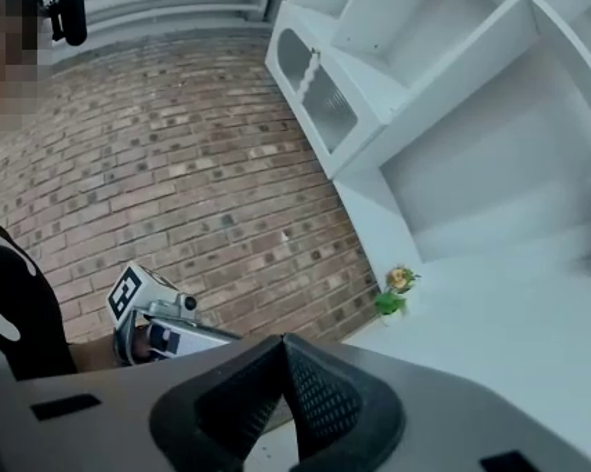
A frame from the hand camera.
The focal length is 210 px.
Question: Depth reading at the spot at pixel (x=205, y=180)?
[a] 69.6 cm [b] 32.9 cm [c] 47.8 cm
Answer: a

Question: distance the spot at pixel (x=203, y=333) and the spot at pixel (x=116, y=118)
[a] 97.5 cm [b] 142.8 cm
Answer: a

Question: What depth would a depth sensor at the camera report for the spot at pixel (x=325, y=218)?
[a] 27.8 cm [b] 16.2 cm [c] 47.9 cm [d] 82.5 cm
Answer: d

Question: Need depth of the spot at pixel (x=438, y=213) from the camera.
[a] 16.1 cm [b] 70.0 cm [c] 33.6 cm
Answer: b

Question: Camera-to-spot at pixel (x=203, y=333) range?
[a] 58.0 cm [b] 9.1 cm [c] 31.3 cm [d] 16.9 cm
Answer: d

Question: Tell me the distance from the viewpoint to the spot at pixel (x=308, y=311).
[a] 32.9 cm [b] 71.2 cm
Answer: b

Question: Depth estimate for the spot at pixel (x=252, y=192), please.
[a] 74.7 cm [b] 192.0 cm [c] 119.7 cm
Answer: a

